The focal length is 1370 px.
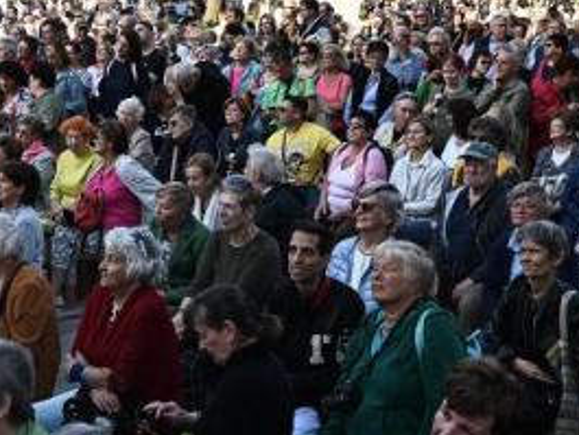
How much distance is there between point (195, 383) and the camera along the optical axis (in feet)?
17.4

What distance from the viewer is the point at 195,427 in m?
4.92

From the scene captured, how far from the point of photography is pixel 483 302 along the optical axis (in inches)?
296

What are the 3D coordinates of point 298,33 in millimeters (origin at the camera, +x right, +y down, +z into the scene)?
(103, -2660, 20167)

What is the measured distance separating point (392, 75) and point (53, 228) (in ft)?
18.0

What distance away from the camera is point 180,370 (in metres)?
5.87

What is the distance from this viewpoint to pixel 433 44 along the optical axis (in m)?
16.2

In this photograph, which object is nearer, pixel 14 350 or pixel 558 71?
pixel 14 350

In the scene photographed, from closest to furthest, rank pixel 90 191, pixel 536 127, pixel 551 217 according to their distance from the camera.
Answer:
pixel 551 217 → pixel 90 191 → pixel 536 127

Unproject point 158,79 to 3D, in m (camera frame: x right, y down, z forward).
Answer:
(-1.57, -1.65, 16.35)

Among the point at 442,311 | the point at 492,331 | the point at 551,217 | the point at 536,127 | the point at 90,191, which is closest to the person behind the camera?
the point at 442,311

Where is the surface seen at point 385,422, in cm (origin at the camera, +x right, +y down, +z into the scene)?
(36, 79, 528)

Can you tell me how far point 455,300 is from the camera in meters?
7.91

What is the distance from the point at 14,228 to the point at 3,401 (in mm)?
2196

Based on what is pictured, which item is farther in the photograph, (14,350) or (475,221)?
(475,221)

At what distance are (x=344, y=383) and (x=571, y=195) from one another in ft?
13.2

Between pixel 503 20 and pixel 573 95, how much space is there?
21.1 ft

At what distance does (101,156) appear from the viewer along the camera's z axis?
976 cm

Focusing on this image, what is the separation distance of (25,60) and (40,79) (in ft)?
3.15

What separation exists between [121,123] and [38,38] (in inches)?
305

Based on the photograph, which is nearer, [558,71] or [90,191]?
[90,191]

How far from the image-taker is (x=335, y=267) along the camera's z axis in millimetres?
7401

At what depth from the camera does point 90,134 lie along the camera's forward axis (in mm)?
10190
